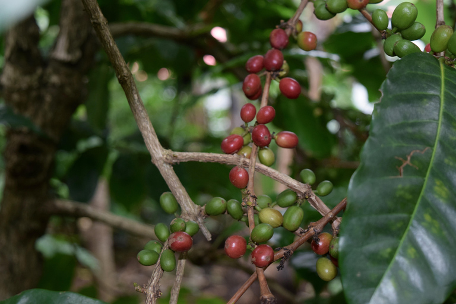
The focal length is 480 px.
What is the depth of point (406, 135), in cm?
21.6
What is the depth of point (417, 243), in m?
0.203
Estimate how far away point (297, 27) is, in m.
0.311
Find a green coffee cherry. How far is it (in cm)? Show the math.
Location: (440, 38)
Edges: (433, 51), (447, 25)
Apparent span = √((447 - 433)² + (51 - 25)²) = 30 px
Real span ≈ 1.5 cm
Depth = focal length × real span / apparent span = 480 × 1.5 / 30 = 24.0 cm
